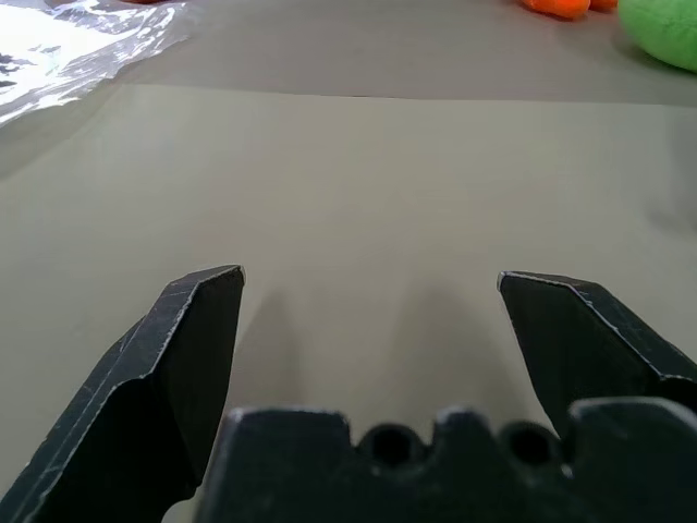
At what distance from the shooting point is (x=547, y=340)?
82 mm

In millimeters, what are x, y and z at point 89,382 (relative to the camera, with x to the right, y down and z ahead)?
(-34, 16, 57)

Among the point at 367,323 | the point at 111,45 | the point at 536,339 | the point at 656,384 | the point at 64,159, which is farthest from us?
the point at 111,45

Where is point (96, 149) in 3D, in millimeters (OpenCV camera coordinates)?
(-109, -49, 187)

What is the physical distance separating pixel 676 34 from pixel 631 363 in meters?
0.249

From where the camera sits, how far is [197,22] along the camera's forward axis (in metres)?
0.278

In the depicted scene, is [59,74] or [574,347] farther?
[59,74]

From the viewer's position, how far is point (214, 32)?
269mm

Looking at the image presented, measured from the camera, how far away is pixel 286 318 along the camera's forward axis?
118 mm

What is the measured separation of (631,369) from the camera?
62mm

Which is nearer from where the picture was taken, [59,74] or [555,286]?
[555,286]

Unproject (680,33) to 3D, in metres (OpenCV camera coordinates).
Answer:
(0.175, -0.119, 0.223)

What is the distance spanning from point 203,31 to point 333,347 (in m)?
0.247

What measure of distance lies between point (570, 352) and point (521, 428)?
0.025m

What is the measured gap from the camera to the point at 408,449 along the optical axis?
5.8 centimetres

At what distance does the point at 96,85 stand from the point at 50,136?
47 mm

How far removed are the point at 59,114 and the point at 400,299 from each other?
0.635 feet

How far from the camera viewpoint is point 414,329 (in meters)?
0.114

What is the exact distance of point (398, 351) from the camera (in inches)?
4.36

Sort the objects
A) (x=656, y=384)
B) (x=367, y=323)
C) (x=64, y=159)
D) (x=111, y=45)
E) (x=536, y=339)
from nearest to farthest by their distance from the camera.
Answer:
(x=656, y=384)
(x=536, y=339)
(x=367, y=323)
(x=64, y=159)
(x=111, y=45)

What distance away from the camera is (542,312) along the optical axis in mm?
84

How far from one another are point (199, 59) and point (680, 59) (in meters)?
0.267

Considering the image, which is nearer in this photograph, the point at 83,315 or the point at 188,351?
the point at 188,351
